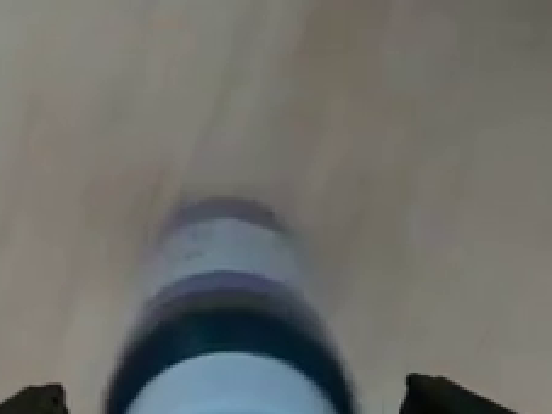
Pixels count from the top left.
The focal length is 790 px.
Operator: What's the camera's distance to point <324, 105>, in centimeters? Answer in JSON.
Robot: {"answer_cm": 17.1}
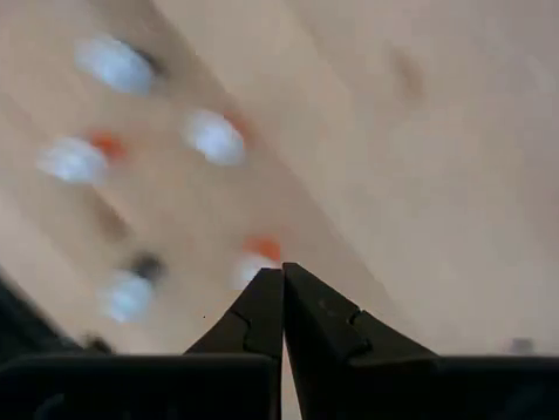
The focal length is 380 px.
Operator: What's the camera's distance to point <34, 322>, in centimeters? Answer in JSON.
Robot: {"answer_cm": 23.0}
